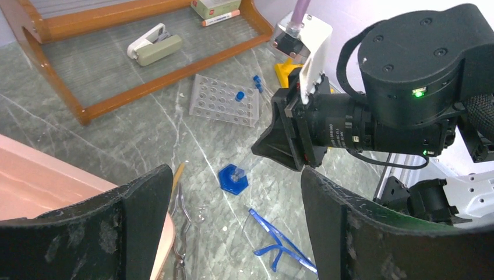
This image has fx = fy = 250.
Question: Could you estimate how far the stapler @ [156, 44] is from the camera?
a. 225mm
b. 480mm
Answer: b.

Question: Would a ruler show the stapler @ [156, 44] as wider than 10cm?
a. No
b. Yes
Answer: a.

